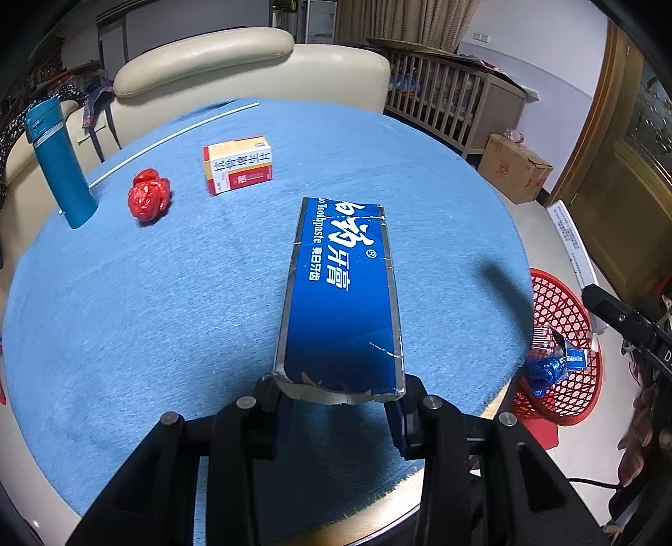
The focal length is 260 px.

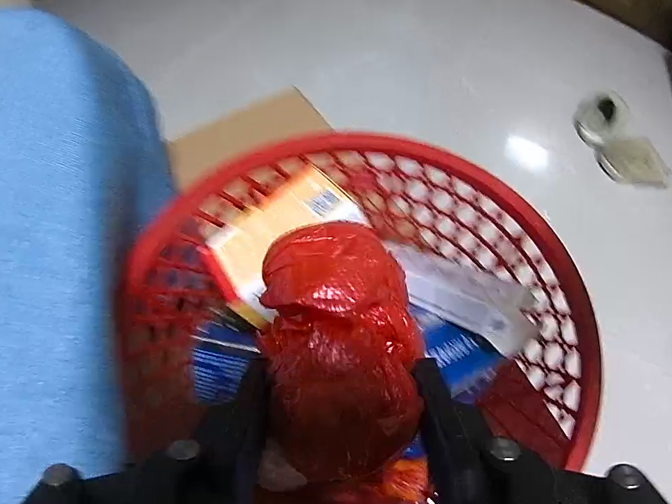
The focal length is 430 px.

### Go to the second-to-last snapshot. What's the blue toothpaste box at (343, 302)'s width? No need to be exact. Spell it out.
four centimetres

